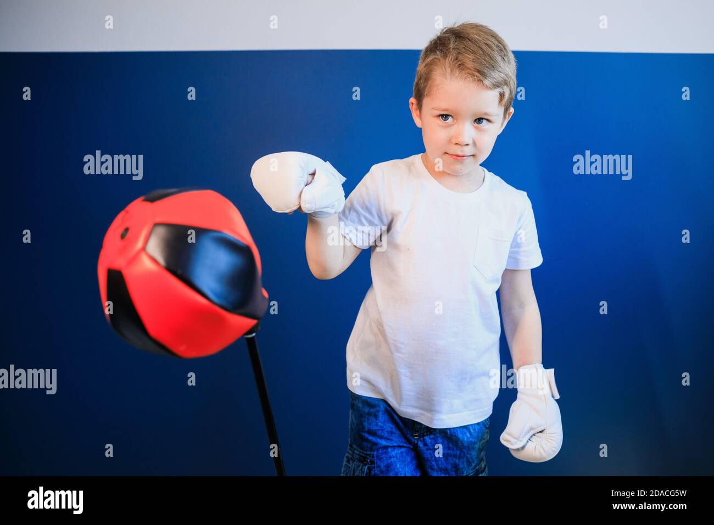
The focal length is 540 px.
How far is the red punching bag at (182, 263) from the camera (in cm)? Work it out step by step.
Edges: (96, 274), (261, 274)
Physical size: about 19.6 cm
Apparent size = 261 - 96 = 165 px
Depth = focal length * physical size / apparent size = 540 * 19.6 / 165 = 64.1 cm
